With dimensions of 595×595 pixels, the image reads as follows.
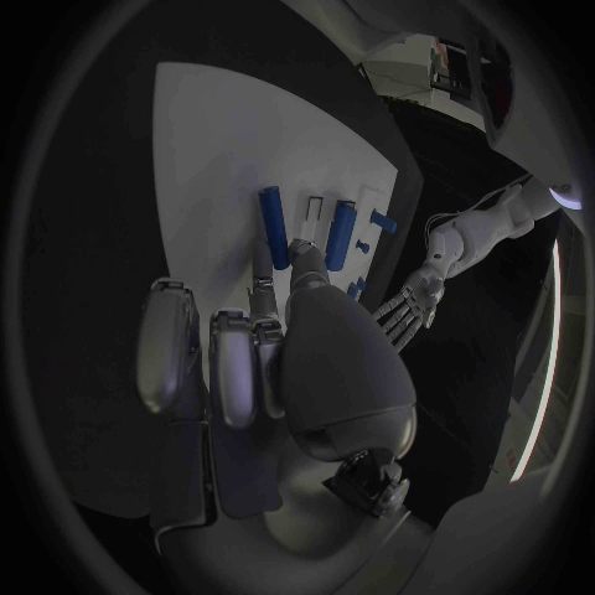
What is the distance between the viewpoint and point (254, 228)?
0.13 m

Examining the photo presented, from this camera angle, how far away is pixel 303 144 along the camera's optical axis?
0.12m

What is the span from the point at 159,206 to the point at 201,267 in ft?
0.15

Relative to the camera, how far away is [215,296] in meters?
0.13

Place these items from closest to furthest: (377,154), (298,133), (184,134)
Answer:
(184,134) → (298,133) → (377,154)

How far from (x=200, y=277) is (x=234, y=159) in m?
0.07

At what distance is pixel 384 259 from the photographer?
467 millimetres

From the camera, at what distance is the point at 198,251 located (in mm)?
107

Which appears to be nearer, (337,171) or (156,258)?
(156,258)

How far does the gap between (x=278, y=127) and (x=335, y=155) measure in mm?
79

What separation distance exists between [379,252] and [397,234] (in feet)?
0.50

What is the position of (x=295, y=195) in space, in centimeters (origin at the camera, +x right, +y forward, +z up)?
(0.2, 14.5, 7.6)

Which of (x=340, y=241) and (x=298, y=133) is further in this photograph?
(x=340, y=241)

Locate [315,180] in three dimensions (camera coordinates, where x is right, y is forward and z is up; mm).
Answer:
(22, 152, 95)

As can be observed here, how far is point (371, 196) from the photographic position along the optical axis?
227 mm

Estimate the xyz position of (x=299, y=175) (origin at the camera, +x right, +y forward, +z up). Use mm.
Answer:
(6, 138, 89)

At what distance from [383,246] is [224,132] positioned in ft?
1.41

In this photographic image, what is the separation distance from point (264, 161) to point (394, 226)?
0.22 meters

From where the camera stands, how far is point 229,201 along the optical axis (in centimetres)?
10.7

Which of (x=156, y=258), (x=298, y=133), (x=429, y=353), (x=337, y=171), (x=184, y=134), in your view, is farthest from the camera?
(x=429, y=353)

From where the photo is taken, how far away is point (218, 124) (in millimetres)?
78

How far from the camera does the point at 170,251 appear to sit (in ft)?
0.30

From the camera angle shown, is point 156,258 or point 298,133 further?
point 298,133
